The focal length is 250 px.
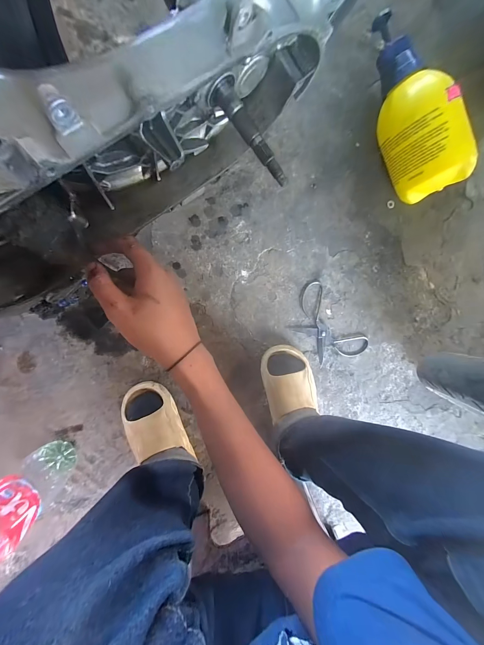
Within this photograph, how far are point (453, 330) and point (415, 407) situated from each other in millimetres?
212

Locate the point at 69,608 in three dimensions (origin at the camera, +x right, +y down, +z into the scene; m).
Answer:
(-0.093, 0.155, 0.137)

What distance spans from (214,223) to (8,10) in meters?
0.386

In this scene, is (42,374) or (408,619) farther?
(42,374)

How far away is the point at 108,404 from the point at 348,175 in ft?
2.355

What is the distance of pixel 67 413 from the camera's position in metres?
0.525

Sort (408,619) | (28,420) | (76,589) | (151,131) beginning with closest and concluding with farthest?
(76,589)
(408,619)
(151,131)
(28,420)

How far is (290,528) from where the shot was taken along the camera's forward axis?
0.826 feet

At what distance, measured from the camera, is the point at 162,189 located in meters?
0.318

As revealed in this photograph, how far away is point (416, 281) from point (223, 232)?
18.20 inches

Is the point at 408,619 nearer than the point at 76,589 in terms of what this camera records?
No

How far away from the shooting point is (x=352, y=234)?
566 millimetres

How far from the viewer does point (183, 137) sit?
29.2cm

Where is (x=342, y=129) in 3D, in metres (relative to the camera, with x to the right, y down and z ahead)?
(0.215, -0.411, 0.537)

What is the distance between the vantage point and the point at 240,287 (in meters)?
0.550

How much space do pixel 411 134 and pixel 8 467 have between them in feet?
3.305

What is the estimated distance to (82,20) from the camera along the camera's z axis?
0.465 m

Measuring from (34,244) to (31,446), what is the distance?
0.493 m

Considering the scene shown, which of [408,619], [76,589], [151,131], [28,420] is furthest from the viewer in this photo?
[28,420]

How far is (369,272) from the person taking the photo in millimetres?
582

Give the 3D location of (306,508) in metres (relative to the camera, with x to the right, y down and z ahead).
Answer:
(0.069, 0.200, 0.270)

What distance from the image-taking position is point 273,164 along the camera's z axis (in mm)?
263

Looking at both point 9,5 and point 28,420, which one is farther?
point 28,420
